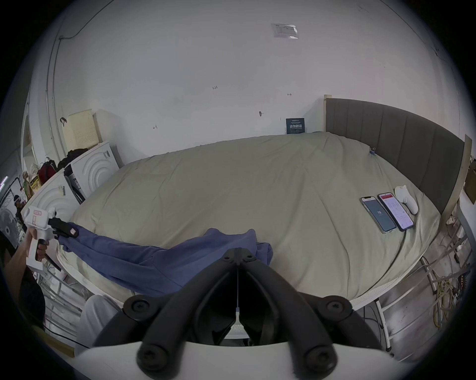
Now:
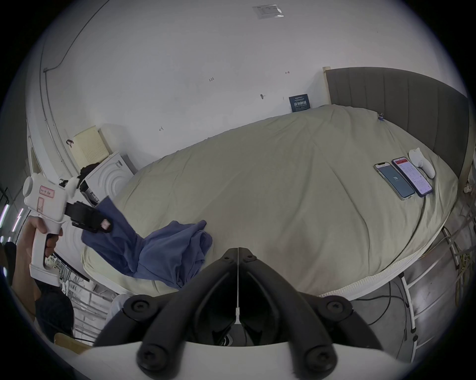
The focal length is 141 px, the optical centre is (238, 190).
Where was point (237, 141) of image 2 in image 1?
[230, 155]
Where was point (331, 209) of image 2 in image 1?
[317, 237]
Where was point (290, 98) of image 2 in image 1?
[287, 119]
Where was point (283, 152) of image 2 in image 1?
[275, 174]
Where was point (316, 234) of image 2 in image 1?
[301, 259]
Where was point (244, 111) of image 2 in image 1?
[240, 125]
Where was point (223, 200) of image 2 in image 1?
[211, 215]
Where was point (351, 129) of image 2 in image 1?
[343, 160]
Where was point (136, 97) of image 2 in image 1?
[138, 89]
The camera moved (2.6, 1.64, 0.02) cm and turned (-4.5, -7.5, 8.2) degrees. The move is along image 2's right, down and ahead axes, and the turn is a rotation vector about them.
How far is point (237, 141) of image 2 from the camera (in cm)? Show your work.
Match in image 1: (230, 155)
Lens distortion: small
With the camera's turn undone = (230, 155) rotated by (4.5, 7.5, -8.2) degrees = (243, 143)
Shift in x = 243 - 237 = 6 px, too small to triangulate
Depth by eye ≈ 74.5 cm
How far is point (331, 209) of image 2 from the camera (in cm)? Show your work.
Match in image 1: (317, 237)
Lens distortion: too large to triangulate
Depth by eye ≈ 25.2 cm
